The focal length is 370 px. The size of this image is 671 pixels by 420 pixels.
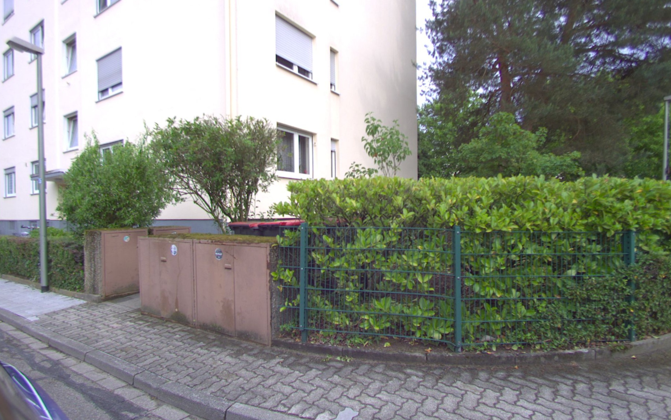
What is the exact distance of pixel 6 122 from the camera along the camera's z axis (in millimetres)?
17597

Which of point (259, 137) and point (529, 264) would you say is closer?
point (529, 264)

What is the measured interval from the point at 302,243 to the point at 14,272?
26.2 ft

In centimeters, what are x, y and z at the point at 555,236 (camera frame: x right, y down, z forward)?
(205, 24, 347)

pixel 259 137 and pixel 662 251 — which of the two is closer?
pixel 662 251

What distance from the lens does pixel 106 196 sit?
6501mm

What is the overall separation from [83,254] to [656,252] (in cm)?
808

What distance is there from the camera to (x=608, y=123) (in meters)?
12.1

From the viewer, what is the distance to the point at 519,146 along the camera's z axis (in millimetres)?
8171

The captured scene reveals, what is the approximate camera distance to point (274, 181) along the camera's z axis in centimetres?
525

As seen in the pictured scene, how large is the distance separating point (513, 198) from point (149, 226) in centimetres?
630

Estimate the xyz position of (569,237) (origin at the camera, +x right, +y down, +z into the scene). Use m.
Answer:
(2.16, 0.25, 3.44)

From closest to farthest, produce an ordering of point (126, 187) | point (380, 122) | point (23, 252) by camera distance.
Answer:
point (380, 122) < point (126, 187) < point (23, 252)

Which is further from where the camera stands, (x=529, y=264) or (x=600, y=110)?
(x=600, y=110)

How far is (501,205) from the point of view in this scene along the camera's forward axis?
3.59 meters

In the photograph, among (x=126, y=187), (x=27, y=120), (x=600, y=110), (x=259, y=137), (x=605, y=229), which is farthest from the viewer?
(x=27, y=120)

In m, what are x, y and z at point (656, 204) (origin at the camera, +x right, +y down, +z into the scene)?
(3.15, -0.05, 3.68)

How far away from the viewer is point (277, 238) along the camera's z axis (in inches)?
160

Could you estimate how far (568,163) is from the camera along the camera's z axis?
7633mm

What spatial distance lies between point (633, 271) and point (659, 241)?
0.47 meters

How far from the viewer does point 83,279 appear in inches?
244

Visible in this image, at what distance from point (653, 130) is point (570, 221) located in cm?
2622

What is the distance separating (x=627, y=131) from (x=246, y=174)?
12834 mm
